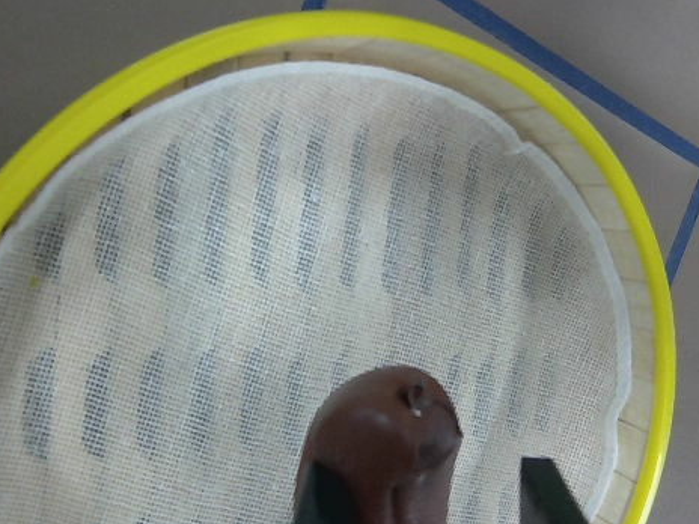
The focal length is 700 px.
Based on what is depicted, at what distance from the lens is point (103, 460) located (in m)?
0.197

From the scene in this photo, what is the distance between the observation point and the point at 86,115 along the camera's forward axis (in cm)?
16.1

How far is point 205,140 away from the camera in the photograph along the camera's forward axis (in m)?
0.191

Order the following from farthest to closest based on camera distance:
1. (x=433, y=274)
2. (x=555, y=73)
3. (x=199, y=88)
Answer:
(x=555, y=73) > (x=433, y=274) > (x=199, y=88)

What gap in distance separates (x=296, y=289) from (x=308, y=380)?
1.13 inches

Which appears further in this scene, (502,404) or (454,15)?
(454,15)

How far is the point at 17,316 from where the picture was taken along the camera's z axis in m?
0.179

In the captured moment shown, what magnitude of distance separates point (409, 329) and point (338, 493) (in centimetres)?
8.9

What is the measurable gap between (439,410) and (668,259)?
28.3 cm

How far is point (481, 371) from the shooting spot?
0.240 m

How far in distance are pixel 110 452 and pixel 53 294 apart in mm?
48

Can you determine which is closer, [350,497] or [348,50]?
[350,497]

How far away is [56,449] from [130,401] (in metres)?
0.022

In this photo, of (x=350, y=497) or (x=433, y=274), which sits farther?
(x=433, y=274)

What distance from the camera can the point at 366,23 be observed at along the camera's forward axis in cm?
18.3

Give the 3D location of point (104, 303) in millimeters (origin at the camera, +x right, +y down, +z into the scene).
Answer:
(-66, 11, 193)

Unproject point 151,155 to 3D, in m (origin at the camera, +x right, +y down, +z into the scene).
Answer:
(-0.052, -0.028, 0.185)

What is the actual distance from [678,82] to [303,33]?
0.897 feet

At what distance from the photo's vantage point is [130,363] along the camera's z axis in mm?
198

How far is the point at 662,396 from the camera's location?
0.741 feet

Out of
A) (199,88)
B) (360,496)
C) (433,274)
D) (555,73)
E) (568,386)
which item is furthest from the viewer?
(555,73)

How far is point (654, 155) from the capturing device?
1.215 feet

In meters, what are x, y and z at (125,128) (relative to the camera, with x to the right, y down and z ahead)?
(-0.056, -0.033, 0.176)
